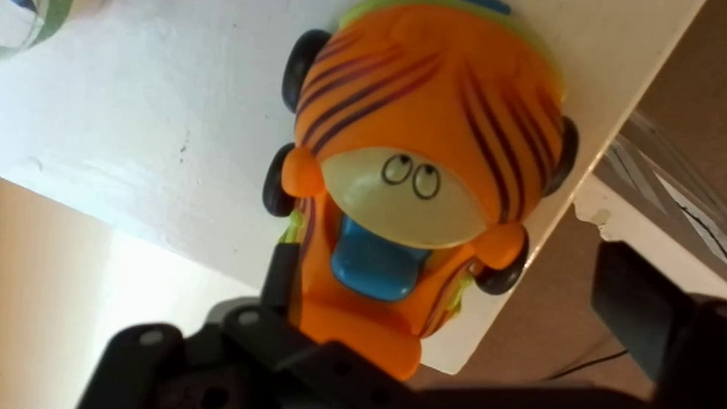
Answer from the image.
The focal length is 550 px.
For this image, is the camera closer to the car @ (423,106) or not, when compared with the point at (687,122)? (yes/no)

Yes

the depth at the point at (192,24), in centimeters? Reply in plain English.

The point at (192,24) is at a depth of 20.2cm.

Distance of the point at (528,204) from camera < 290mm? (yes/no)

Yes

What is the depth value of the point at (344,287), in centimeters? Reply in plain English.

The distance between the lens and the point at (344,287) is 17.8cm.

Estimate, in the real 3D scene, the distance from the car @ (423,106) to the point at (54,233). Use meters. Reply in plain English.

The Euclidean distance from the car @ (423,106) to the point at (54,233) measures 0.523m.

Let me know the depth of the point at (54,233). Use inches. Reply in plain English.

The point at (54,233) lies at roughly 21.5in from the camera.

